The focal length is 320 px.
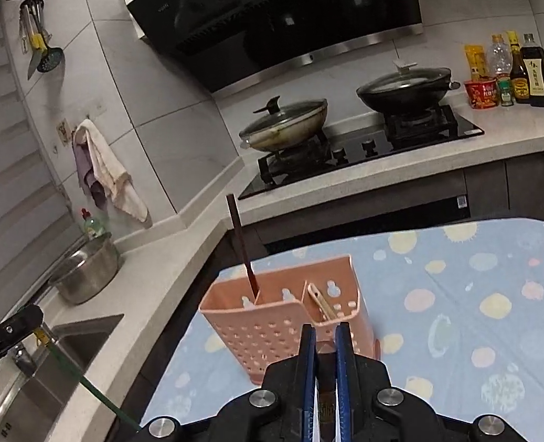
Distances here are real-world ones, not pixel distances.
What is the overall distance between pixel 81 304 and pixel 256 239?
0.594m

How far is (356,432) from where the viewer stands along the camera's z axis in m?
0.060

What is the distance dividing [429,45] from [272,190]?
2.818 feet

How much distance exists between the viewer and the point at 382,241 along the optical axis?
0.570 meters

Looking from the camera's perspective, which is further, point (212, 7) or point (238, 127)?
point (238, 127)

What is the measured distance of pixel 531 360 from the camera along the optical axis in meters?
0.252

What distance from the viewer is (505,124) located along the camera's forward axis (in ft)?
2.442

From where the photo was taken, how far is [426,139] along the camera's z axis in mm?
839

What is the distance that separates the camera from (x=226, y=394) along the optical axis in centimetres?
42.1

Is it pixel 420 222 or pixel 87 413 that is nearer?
pixel 87 413

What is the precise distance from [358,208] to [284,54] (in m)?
0.712

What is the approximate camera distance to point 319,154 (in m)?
1.058

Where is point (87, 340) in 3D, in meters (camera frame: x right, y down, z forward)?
(-0.478, 0.279, 0.687)

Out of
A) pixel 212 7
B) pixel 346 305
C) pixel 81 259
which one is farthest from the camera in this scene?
pixel 81 259

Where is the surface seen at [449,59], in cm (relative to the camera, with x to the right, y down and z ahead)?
(66.7, -67.2, 104.3)

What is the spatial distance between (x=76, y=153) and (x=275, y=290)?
2.941 ft

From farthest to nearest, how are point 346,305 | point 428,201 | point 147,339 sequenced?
point 428,201 > point 147,339 > point 346,305

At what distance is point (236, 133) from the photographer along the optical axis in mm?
1433

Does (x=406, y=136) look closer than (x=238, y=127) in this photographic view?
Yes

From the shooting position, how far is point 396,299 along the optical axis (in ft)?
1.469

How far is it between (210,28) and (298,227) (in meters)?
0.743

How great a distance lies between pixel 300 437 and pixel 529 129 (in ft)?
3.114

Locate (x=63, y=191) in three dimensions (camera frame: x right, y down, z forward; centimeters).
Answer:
(-81.2, -13.5, 106.5)
